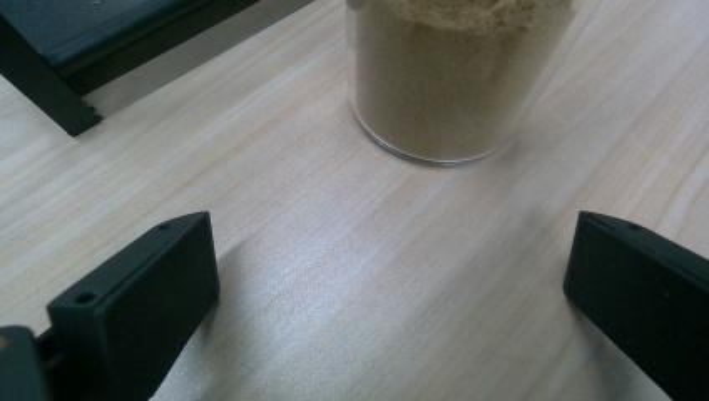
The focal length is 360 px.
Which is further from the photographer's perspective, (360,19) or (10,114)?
(10,114)

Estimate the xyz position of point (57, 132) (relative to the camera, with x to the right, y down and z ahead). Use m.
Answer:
(-0.098, -0.022, 0.118)

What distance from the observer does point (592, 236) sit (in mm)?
74

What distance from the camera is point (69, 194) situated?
107 mm

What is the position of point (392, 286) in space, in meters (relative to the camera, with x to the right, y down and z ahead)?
(0.009, 0.022, 0.092)

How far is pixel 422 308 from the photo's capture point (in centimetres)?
9.0

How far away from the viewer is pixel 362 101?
0.105m

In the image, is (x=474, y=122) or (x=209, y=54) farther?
(x=209, y=54)

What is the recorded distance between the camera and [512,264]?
9.5cm

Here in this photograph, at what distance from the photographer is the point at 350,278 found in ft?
0.307

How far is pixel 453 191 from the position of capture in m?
0.106

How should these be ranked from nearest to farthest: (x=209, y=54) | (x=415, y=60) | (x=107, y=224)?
1. (x=415, y=60)
2. (x=107, y=224)
3. (x=209, y=54)

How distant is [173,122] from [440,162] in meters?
0.088

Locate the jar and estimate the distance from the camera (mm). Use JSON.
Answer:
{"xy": [452, 79], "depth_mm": 79}

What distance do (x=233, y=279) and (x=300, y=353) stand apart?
26 millimetres

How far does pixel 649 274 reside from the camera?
2.46 inches
